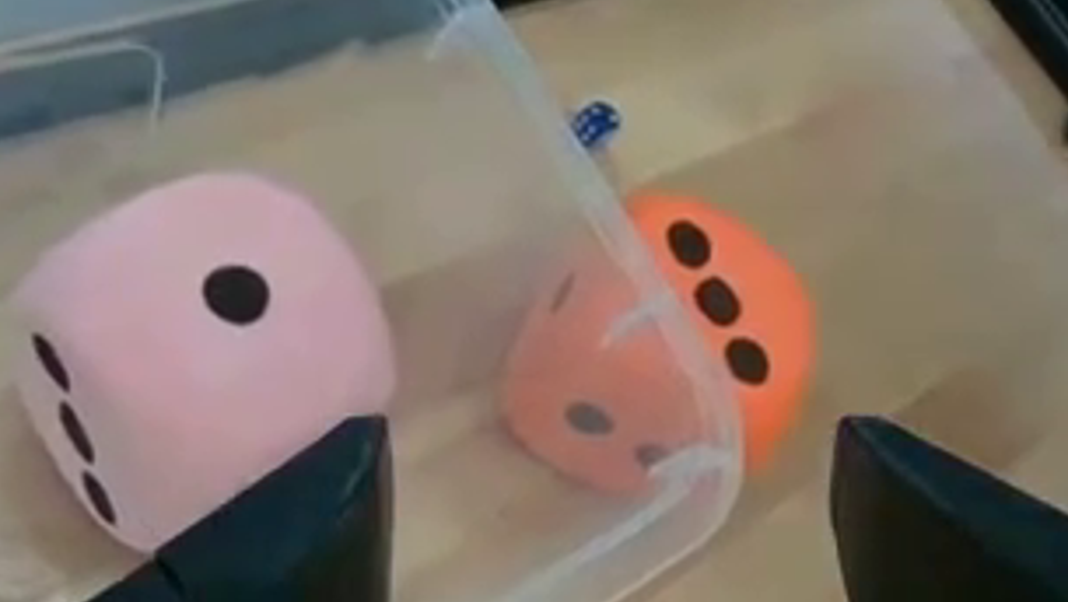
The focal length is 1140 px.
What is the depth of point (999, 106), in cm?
65.0
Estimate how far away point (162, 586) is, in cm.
7.2
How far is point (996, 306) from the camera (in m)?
0.563
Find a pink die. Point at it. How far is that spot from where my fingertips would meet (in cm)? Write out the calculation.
Where the fingertips would meet: pixel (601, 470), depth: about 11.0 cm
Pink die: pixel (211, 341), depth: about 28.4 cm
Ahead = object depth - fingertip depth = 28.4 - 11.0 = 17.4 cm
Right of the fingertips: about -8.1 cm
Down from the fingertips: about -0.2 cm
Distance = sqrt(ahead^2 + right^2 + down^2) = sqrt(17.4^2 + (-8.1)^2 + (-0.2)^2) = 19.2 cm
